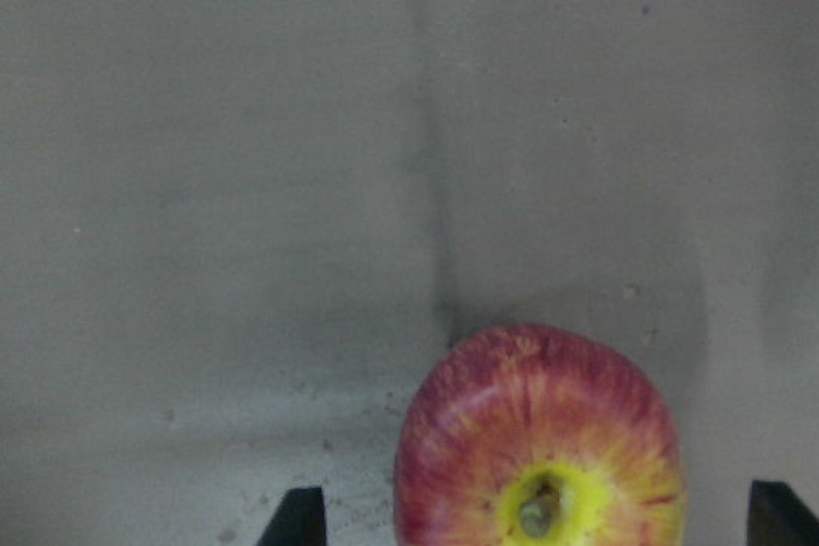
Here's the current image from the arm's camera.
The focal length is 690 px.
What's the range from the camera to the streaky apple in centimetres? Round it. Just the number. 14
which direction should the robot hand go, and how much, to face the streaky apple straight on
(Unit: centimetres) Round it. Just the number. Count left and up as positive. (+0, +1)
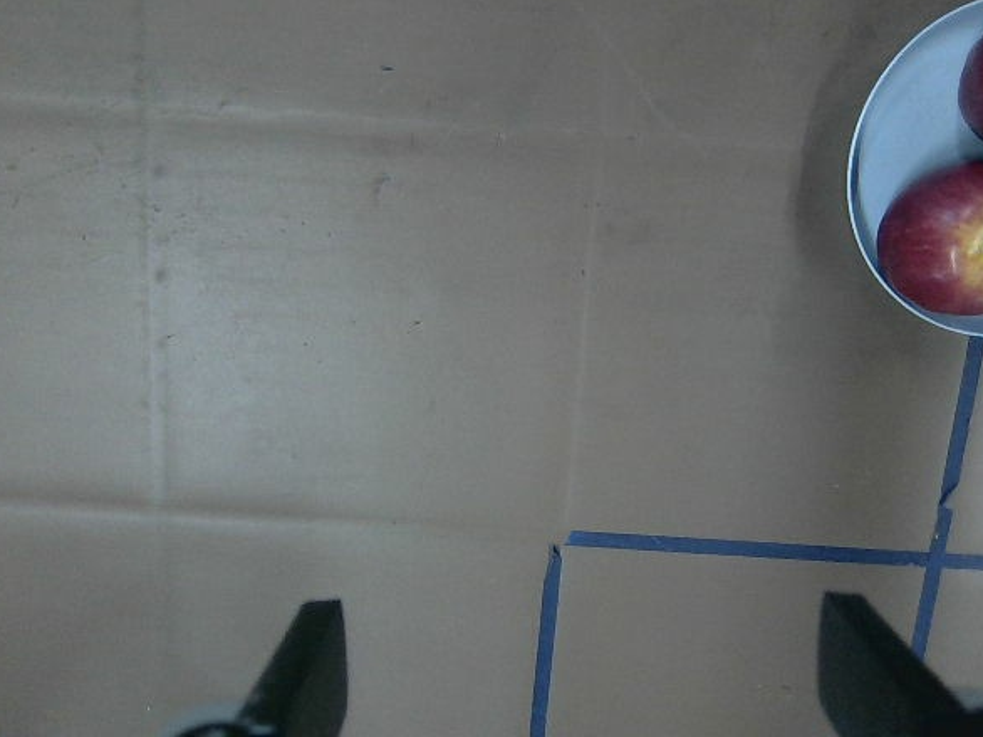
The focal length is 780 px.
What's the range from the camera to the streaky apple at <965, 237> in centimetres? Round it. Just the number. 38
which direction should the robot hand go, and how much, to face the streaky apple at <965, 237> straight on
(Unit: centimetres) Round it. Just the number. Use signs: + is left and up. (-20, +8)
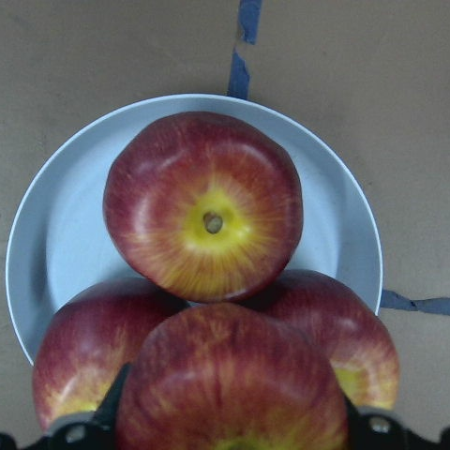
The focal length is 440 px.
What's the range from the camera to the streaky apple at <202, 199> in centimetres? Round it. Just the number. 15
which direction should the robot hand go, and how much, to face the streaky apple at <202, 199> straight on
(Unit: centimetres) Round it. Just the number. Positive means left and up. (+1, +7)
